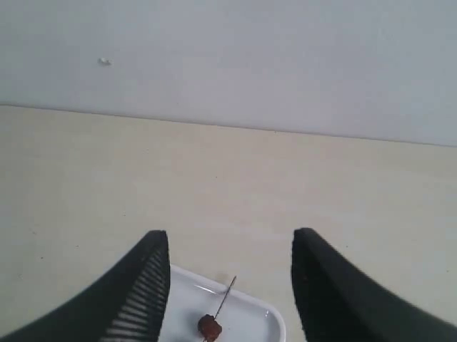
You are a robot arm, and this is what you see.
the tray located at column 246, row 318 horizontal side vs hand - right
fingertips to the tray along approach axis - 21.6 cm
